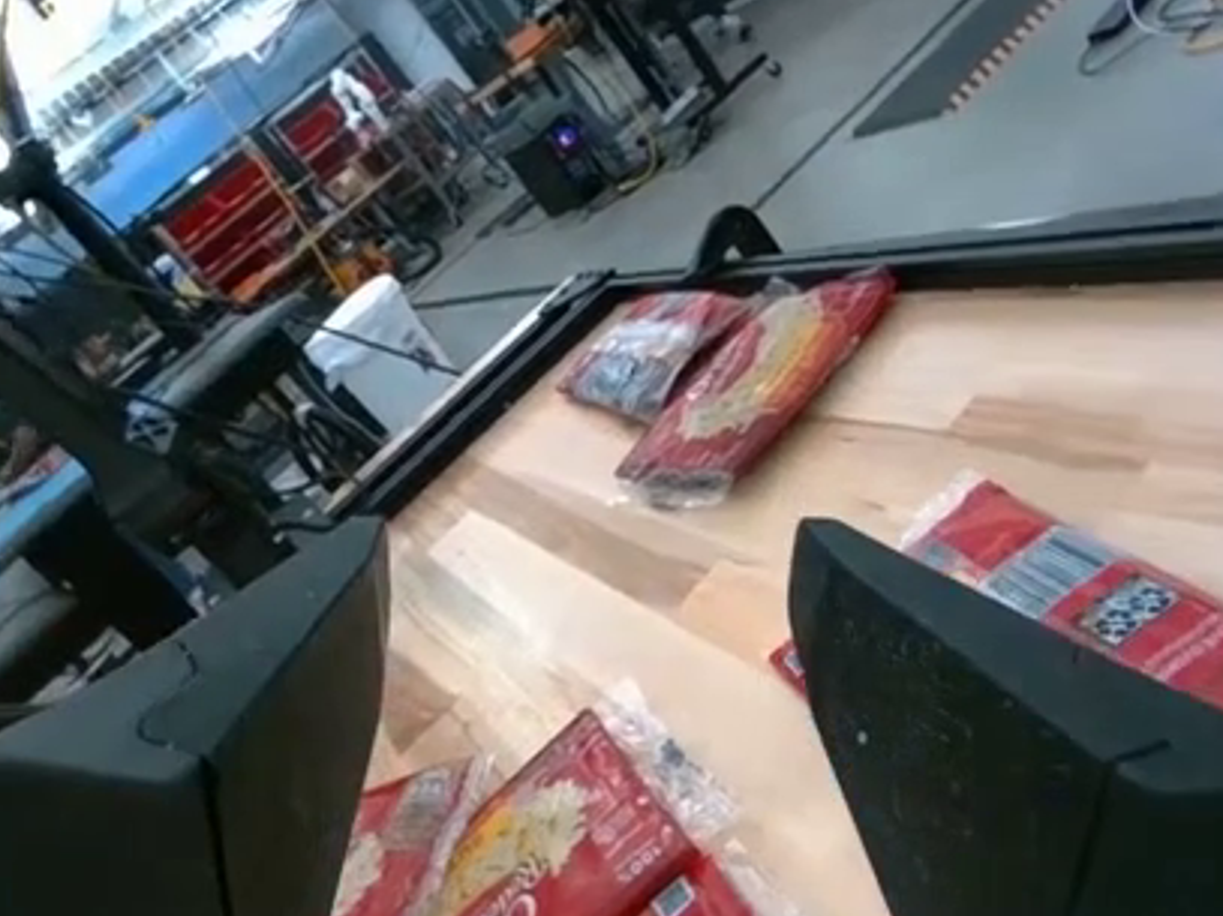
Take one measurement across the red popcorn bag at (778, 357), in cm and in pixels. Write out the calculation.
Real size ≈ 18.1 cm
Edge pixels: (650, 502), (854, 273)
Size in the image = √((854 − 650)² + (502 − 273)²) = 307 px
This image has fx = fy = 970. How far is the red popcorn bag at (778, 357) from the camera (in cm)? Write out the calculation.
Depth = focal length × real size ÷ size in the image = 970 × 18.1 ÷ 307 = 57.2 cm
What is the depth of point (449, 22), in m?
5.270
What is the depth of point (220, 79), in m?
5.047
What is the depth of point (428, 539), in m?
0.724
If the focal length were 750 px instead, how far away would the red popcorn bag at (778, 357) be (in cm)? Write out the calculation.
Depth = focal length × real size ÷ size in the image = 750 × 18.1 ÷ 307 = 44.2 cm
